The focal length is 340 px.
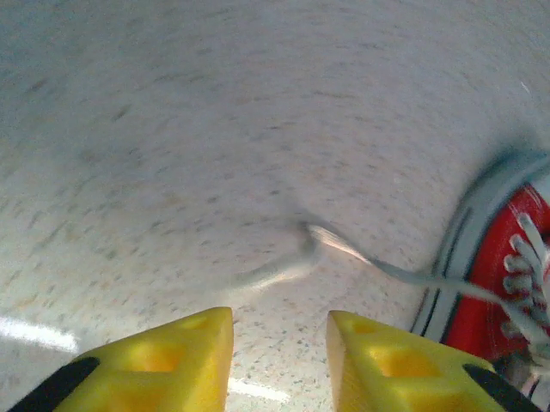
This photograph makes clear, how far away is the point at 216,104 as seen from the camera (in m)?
0.169

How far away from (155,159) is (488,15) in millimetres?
266

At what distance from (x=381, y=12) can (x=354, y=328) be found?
203 mm

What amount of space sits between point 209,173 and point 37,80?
8.1 cm

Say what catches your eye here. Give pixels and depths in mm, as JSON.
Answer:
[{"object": "shoe", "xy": [494, 293], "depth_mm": 241}]

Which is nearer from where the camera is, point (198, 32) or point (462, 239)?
point (198, 32)

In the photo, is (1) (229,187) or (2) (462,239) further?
(2) (462,239)

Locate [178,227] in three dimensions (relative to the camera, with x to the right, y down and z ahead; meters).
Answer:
(-0.048, 0.011, 0.168)

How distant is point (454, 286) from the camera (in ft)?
0.797

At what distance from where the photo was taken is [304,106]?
19.1cm

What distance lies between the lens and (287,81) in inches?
7.27

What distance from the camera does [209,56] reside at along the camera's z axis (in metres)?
0.165

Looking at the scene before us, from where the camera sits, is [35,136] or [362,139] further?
[362,139]

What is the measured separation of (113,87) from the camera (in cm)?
14.8

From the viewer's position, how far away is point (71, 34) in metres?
0.139

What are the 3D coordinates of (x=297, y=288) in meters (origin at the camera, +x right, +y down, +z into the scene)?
(0.014, 0.051, 0.203)

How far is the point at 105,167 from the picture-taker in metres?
0.151

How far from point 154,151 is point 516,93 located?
0.956 ft
